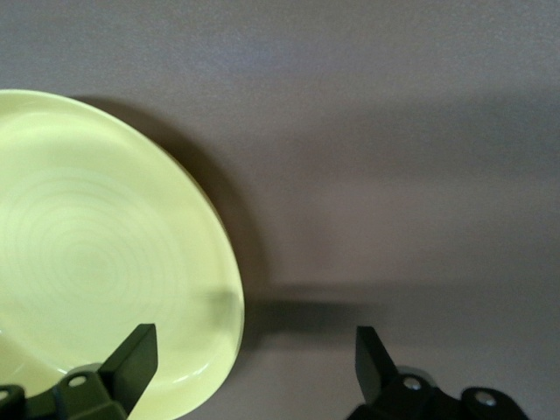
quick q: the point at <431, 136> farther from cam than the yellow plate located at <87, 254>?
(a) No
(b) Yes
(a) No
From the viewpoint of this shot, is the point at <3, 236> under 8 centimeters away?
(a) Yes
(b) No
(b) No
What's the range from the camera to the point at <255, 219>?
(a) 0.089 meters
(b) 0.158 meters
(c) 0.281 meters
(b) 0.158 meters
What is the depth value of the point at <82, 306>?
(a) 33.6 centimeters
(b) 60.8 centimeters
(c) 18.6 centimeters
(c) 18.6 centimeters
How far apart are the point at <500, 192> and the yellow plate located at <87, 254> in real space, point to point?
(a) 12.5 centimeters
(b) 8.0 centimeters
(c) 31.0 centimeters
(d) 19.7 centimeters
(d) 19.7 centimeters
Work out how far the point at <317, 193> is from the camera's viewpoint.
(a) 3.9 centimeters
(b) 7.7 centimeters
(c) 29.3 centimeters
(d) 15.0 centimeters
(d) 15.0 centimeters
